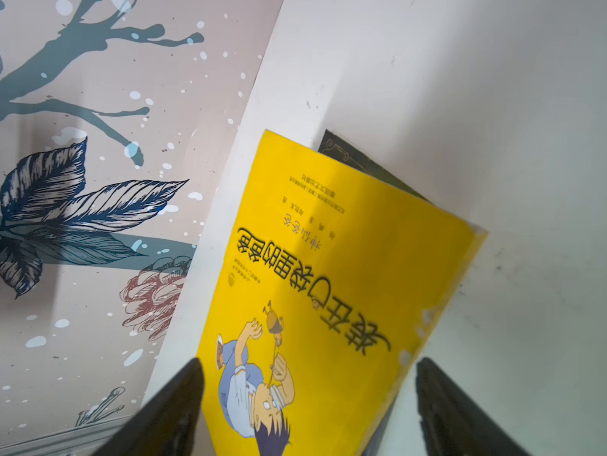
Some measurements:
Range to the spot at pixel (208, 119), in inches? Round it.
Close to 19 inches.
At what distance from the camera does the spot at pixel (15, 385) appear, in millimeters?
It's 600 millimeters away.
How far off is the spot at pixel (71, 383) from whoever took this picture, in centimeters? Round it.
Its depth is about 67 centimeters.
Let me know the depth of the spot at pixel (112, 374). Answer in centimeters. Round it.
Maybe 71 centimeters.
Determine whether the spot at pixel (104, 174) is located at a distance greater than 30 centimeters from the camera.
Yes
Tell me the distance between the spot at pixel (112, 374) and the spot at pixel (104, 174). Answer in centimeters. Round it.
Roughly 54 centimeters in a straight line.
